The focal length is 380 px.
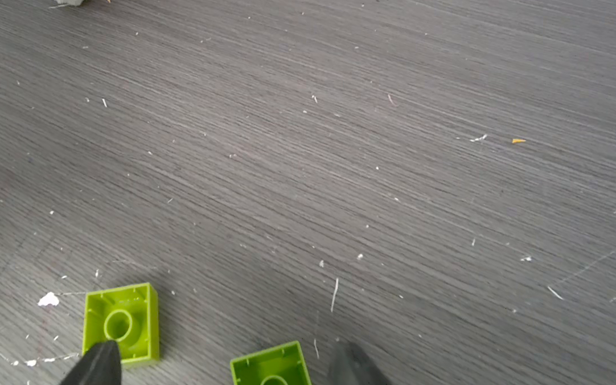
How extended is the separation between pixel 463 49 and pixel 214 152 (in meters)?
0.199

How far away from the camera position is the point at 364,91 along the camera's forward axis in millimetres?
275

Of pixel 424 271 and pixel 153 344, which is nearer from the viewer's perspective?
pixel 153 344

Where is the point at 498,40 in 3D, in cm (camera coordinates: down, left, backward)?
(-10.8, -13.9, -30.9)

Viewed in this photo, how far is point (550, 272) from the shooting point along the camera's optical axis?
23.3cm

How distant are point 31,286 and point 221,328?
4.26 inches

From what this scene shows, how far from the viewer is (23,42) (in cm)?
26.6

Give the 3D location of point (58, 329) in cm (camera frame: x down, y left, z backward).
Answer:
(6.7, 13.0, -18.7)

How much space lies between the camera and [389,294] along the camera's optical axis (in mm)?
217

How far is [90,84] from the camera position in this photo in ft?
0.838

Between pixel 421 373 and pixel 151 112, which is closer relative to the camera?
pixel 421 373

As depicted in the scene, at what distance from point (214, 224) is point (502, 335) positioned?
0.152 meters

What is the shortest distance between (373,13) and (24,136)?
27.9cm

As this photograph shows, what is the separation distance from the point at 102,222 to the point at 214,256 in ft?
0.233

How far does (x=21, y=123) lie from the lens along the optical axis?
235mm

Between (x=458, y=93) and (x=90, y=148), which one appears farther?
(x=458, y=93)

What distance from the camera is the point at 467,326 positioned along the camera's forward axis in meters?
0.215

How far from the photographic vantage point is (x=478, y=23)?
12.47 inches

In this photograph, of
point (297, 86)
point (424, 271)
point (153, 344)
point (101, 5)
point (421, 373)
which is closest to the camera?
point (153, 344)

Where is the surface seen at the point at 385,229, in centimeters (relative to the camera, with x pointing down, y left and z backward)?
(1.8, -4.0, -23.2)

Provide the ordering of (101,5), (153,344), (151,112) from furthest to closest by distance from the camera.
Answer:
(101,5), (151,112), (153,344)

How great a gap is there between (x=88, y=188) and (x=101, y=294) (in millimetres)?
76

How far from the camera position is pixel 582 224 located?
247 mm
